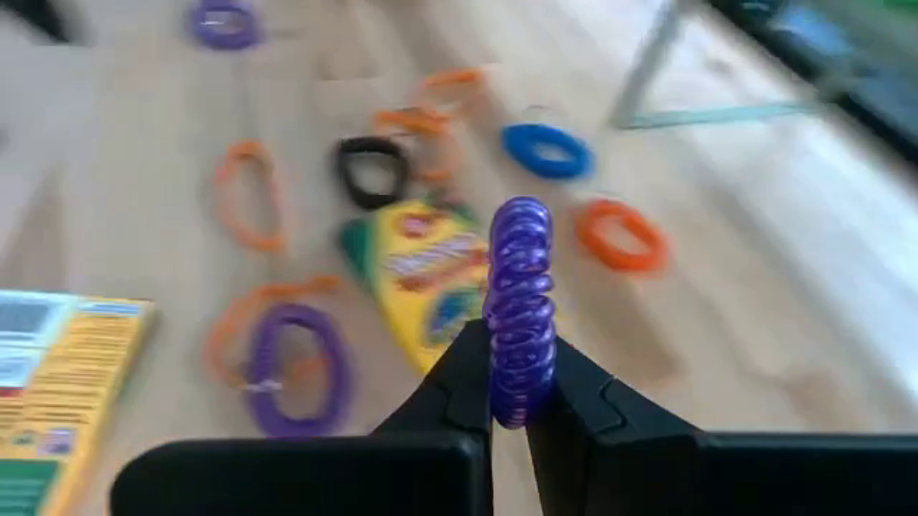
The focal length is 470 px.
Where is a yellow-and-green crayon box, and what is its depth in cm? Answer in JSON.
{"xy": [416, 250], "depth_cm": 23.9}
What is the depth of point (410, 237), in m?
0.244
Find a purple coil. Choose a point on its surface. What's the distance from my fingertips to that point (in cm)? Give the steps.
Where the fingertips would meet: pixel (513, 334), depth ~ 10.9 cm
Purple coil: pixel (518, 303), depth ~ 7.7 cm
Ahead = object depth - fingertip depth = 7.7 - 10.9 = -3.2 cm
Right of the fingertips ~ -0.2 cm
Down from the fingertips ~ -1.1 cm
Distance = sqrt(ahead**2 + right**2 + down**2) = sqrt((-3.2)**2 + (-0.2)**2 + (-1.1)**2) = 3.4 cm
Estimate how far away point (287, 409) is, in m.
0.189
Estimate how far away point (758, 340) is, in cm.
25.1
